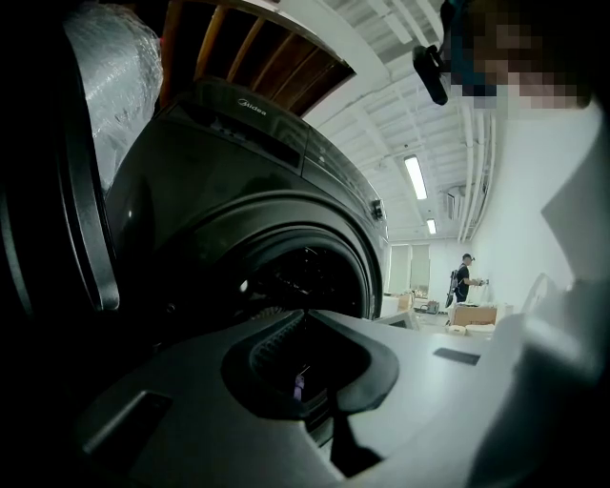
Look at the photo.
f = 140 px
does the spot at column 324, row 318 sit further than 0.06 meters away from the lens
yes

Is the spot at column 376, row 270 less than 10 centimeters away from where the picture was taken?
no

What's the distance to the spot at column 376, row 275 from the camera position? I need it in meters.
around 0.339 meters

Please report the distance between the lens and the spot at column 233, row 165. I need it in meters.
around 0.138 meters

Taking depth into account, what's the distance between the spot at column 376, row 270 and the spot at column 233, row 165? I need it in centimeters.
around 36.3 centimeters

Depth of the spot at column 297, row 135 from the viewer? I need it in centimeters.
around 19.8 centimeters

